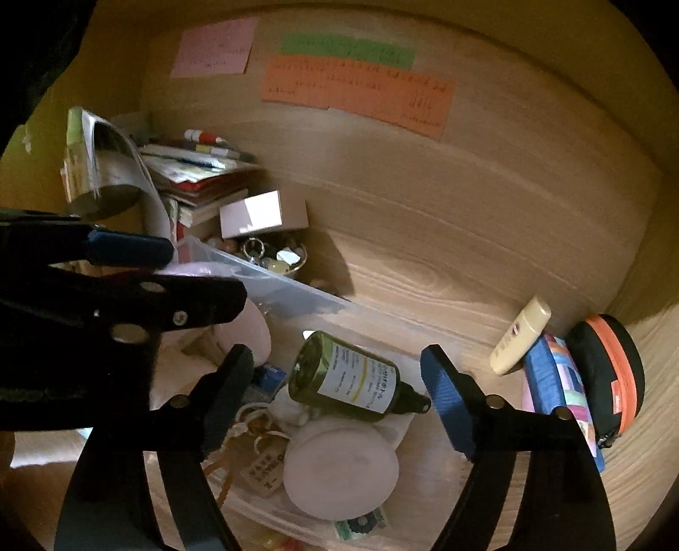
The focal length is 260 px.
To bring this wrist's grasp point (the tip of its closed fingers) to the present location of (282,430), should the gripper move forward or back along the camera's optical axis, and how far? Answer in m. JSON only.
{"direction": "forward", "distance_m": 0.020}

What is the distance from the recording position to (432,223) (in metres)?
0.259

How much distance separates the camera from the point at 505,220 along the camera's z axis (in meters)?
0.229

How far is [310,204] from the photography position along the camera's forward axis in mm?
289

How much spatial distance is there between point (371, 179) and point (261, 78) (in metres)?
0.180

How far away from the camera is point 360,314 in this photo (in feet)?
0.643

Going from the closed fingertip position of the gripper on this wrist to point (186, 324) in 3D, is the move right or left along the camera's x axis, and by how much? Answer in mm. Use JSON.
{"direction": "left", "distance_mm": 47}

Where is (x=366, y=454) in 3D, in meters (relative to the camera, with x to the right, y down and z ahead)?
(0.017, 0.091, 0.117)

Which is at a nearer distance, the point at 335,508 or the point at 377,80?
the point at 335,508

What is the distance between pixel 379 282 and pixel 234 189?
0.647ft

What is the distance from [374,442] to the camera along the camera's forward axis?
0.389ft

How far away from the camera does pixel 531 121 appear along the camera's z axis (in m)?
0.169

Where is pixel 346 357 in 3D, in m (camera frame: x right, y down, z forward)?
(0.006, 0.037, 0.126)

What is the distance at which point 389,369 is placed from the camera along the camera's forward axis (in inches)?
5.37

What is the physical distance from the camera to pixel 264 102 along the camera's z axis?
0.794ft

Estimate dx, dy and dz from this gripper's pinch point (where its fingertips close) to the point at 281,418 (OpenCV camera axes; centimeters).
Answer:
(-3.5, 5.2, 2.3)

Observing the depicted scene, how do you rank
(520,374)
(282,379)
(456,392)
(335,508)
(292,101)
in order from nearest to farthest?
(456,392)
(335,508)
(282,379)
(292,101)
(520,374)

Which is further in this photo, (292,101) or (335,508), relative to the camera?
(292,101)

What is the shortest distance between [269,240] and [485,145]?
0.242 metres

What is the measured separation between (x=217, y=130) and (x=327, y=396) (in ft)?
1.079

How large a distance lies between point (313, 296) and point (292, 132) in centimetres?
18.7

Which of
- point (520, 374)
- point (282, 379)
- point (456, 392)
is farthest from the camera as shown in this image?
point (520, 374)

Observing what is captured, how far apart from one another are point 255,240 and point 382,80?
0.687 ft

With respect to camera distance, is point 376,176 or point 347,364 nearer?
point 347,364

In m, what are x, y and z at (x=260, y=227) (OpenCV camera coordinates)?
(-0.070, -0.051, 0.235)

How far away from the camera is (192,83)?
24.2 cm

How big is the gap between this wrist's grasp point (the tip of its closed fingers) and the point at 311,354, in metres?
0.013
